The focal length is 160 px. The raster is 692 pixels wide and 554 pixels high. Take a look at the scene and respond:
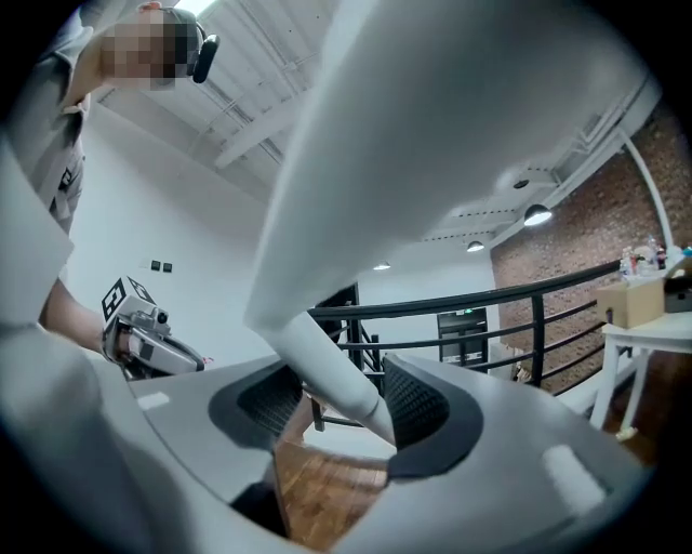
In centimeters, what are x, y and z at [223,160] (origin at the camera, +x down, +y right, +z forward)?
(-135.3, -143.3, 148.6)

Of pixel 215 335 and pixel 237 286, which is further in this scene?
pixel 237 286

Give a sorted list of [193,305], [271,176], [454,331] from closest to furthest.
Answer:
1. [193,305]
2. [271,176]
3. [454,331]

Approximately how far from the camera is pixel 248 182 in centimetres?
209.6

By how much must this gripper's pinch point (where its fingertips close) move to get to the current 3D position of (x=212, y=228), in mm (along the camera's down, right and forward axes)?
(-570, -1527, 1504)

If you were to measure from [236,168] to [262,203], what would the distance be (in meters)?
0.69

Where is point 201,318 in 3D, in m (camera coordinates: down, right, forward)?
(0.500, -1.508, 1.407)

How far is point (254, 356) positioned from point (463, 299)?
8.123ft

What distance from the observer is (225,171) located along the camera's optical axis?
5.583 feet

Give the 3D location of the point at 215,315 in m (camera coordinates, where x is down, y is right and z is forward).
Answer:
(0.495, -1.444, 1.571)

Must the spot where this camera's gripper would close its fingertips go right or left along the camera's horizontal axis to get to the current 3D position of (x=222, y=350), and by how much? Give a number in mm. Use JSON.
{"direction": "left", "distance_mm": 1394}

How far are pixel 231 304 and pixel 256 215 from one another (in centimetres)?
136.8

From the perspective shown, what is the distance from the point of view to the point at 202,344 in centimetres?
135.4

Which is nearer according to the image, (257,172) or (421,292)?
(257,172)

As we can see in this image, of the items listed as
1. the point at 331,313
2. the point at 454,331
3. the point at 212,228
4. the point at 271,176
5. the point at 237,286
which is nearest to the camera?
the point at 331,313

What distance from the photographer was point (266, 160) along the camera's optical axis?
1.97m

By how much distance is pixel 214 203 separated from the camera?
1.62 meters

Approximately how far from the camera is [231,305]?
5.898ft

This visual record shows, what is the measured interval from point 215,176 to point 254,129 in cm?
83.3

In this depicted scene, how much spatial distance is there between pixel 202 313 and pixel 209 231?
93.7cm

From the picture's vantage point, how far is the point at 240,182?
1962 millimetres

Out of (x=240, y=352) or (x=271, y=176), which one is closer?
(x=240, y=352)

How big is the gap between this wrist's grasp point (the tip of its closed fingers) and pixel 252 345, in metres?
2.46

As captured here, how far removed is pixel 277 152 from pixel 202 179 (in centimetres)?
104.2

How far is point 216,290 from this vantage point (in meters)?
1.63

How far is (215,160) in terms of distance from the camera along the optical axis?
145.6 cm

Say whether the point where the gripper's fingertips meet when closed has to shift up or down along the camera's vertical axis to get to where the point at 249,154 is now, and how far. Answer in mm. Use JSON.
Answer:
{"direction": "up", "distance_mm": 1693}
